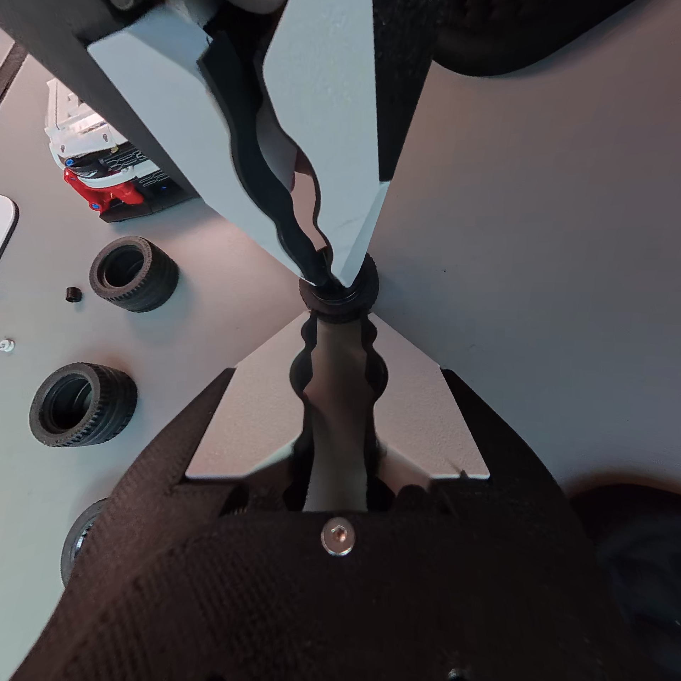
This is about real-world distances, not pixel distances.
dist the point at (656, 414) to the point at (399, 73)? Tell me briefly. I'd say 161 mm.
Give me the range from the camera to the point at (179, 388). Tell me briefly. Roughly 163 mm.
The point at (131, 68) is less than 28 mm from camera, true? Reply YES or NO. NO.
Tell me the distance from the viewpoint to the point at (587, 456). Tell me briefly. I'd estimate 121 mm.
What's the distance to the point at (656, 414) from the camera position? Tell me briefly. It's 121 mm away.
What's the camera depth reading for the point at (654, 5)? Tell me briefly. Close to 184 mm.
